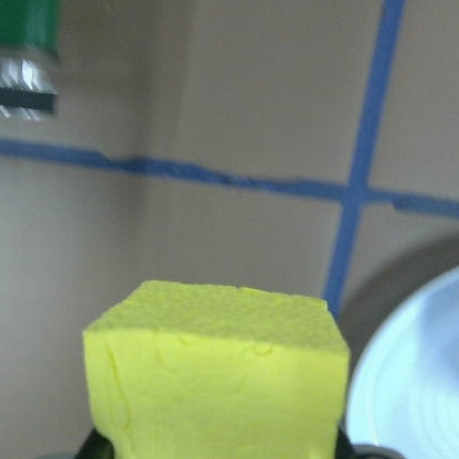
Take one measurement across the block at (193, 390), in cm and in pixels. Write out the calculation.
Physical size ≈ 5.8 cm
Edge pixels: (87, 390), (345, 390)
Apparent size = 345 − 87 = 258 px
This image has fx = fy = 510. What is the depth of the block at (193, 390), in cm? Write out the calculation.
Distance = focal length × physical size ÷ apparent size = 510 × 5.8 ÷ 258 = 11.5 cm
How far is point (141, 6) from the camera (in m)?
0.264
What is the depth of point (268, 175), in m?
0.272
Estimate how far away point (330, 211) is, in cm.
27.1
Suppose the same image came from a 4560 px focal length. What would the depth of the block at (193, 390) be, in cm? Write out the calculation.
Distance = focal length × physical size ÷ apparent size = 4560 × 5.8 ÷ 258 = 102.5 cm
